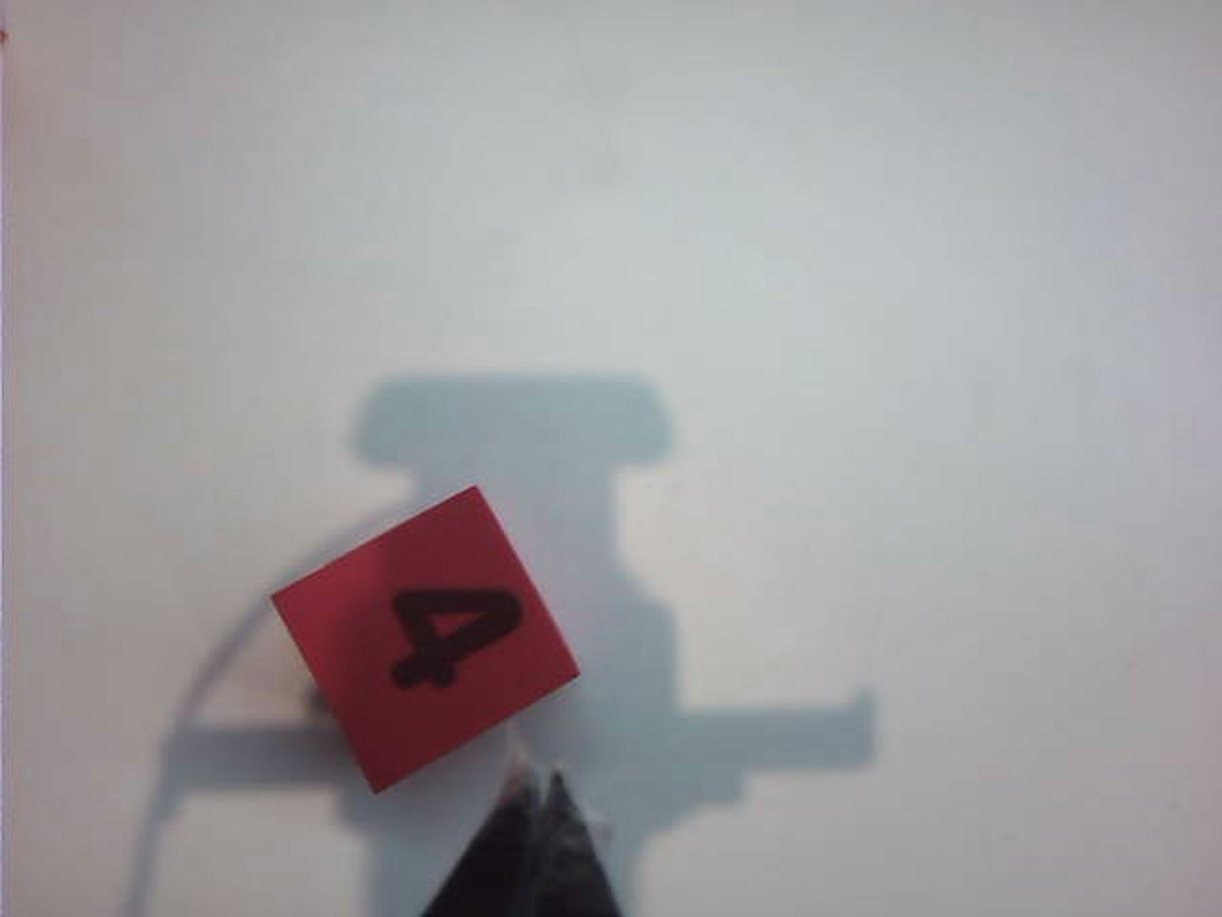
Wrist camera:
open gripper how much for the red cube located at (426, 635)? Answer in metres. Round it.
0.05 m
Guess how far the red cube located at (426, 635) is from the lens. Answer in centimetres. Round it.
Its depth is about 19 cm.
